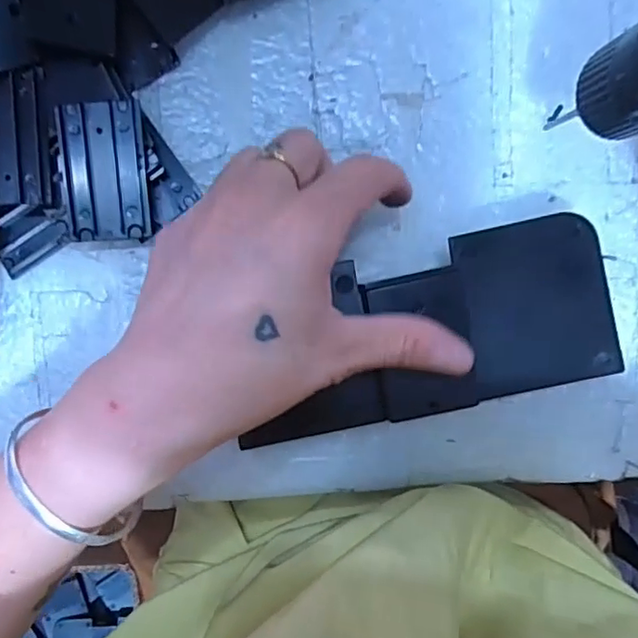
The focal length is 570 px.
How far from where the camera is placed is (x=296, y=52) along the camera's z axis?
0.892 feet

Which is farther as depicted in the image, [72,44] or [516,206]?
[516,206]

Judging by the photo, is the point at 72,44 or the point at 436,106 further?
the point at 436,106

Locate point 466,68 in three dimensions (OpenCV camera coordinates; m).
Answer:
(0.062, -0.106, 0.279)

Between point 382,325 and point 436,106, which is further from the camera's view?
point 436,106

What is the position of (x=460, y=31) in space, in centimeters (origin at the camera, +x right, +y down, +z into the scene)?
(5.8, -12.1, 27.9)

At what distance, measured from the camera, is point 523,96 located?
281mm

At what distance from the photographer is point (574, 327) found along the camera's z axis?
0.26 m

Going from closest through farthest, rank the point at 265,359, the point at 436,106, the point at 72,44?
the point at 265,359
the point at 72,44
the point at 436,106

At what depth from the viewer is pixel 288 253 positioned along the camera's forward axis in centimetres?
18.4

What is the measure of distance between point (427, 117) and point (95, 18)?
0.482ft

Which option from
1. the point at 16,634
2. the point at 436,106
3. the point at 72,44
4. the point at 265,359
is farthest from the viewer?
the point at 436,106

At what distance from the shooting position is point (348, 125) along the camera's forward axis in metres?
0.27

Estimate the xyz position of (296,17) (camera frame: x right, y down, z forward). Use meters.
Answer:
(-0.012, -0.128, 0.272)

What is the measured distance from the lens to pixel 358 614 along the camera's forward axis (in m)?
0.17

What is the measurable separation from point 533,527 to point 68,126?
284 millimetres

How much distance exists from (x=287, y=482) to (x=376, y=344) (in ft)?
0.32

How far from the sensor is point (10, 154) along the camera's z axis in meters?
0.24

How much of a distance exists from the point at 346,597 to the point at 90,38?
239mm

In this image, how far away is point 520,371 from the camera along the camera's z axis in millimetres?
254

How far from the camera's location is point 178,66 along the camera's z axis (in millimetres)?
265

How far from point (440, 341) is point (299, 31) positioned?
153mm

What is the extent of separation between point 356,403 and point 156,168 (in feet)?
0.45
